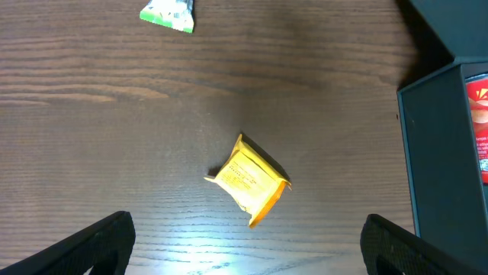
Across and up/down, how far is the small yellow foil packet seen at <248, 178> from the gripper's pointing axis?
3 millimetres right and 70 millimetres down
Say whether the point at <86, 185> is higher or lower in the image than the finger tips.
higher
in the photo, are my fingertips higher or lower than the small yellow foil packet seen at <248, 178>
lower
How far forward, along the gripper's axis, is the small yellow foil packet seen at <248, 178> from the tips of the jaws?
about 130 millimetres
